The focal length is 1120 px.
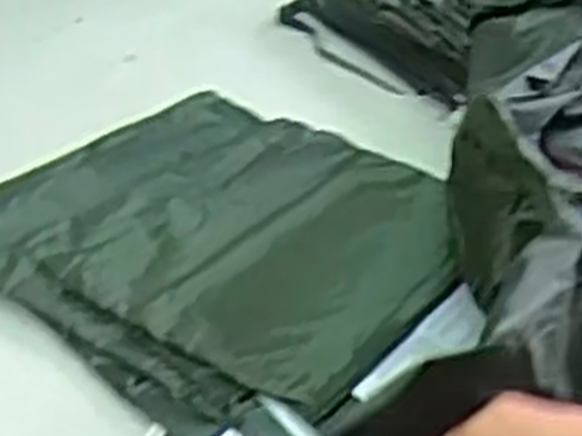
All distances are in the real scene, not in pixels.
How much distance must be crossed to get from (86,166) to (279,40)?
0.289 metres

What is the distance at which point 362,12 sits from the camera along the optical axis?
41.40 inches

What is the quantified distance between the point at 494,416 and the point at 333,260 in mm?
348

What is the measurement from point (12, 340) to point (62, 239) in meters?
0.099

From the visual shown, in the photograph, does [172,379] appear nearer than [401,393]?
No

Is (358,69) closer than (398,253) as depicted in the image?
No

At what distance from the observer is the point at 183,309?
2.459 ft

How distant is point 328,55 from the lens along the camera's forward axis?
105.8 cm

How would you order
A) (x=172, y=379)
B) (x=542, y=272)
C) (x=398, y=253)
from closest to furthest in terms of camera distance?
(x=542, y=272) → (x=172, y=379) → (x=398, y=253)

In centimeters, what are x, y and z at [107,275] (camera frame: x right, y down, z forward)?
(-12.9, 4.0, 78.5)

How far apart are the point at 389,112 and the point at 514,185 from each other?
1.190 ft

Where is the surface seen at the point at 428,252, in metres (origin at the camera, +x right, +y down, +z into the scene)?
(0.099, 0.025, 0.801)

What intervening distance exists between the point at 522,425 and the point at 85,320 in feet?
1.226

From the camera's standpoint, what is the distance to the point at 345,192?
2.831 feet

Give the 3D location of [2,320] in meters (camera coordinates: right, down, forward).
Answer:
(-0.193, 0.069, 0.745)

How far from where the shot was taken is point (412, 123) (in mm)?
1017

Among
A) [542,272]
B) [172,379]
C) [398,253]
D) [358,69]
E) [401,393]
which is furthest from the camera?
[358,69]

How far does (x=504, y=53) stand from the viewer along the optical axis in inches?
37.65

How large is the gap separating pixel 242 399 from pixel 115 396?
8.1 cm

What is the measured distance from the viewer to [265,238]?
0.814 metres

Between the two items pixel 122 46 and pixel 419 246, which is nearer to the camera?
pixel 419 246

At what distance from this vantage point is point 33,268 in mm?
778

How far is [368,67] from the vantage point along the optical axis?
103.3cm
